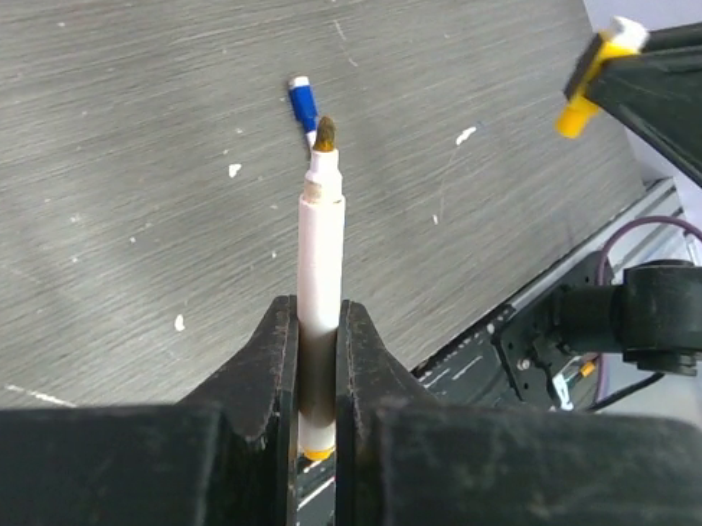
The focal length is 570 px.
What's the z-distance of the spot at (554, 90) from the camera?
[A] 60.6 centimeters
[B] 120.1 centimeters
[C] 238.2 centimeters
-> A
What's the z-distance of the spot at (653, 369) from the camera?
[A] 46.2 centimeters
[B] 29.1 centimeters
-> A
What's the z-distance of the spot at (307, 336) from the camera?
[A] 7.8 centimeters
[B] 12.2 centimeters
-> B
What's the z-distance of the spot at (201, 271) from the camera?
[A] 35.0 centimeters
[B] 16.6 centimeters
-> A
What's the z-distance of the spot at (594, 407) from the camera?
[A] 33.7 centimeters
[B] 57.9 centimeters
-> B
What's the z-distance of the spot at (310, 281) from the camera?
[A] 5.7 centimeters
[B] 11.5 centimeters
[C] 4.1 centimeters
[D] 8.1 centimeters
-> B
